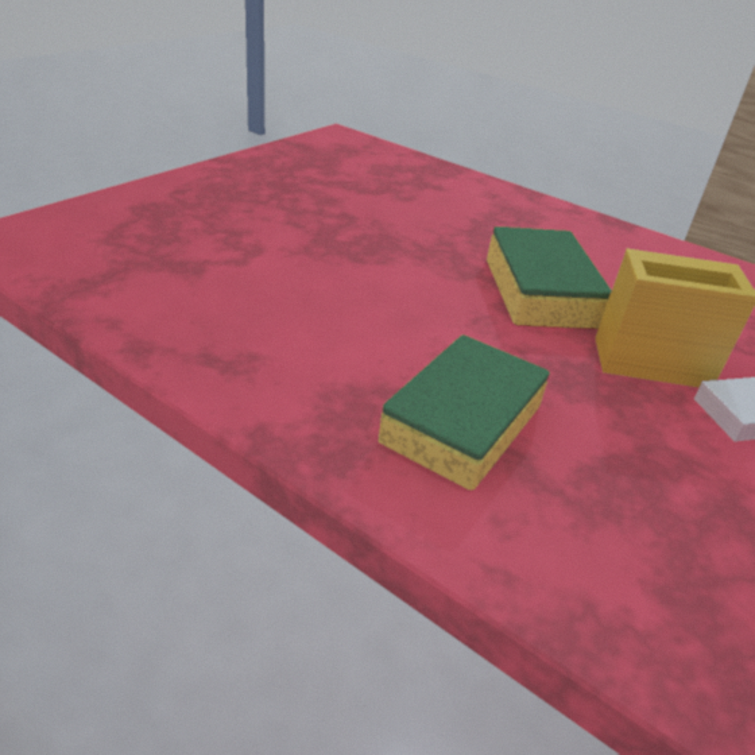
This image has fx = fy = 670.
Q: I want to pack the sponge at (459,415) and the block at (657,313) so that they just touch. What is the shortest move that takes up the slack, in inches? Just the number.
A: 2.7
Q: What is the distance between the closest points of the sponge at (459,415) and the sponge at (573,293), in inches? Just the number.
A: 3.1
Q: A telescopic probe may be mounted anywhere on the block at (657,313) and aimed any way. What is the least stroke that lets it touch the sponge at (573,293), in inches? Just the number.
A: 0.4
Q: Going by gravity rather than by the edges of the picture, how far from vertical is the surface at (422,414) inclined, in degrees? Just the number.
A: 90
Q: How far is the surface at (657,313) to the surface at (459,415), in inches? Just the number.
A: 6.4
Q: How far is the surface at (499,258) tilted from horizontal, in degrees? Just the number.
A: 89
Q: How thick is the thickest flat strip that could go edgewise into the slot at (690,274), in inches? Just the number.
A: 0.9
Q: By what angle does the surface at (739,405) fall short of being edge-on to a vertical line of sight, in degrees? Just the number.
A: 89
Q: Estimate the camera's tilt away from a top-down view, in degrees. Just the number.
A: 53
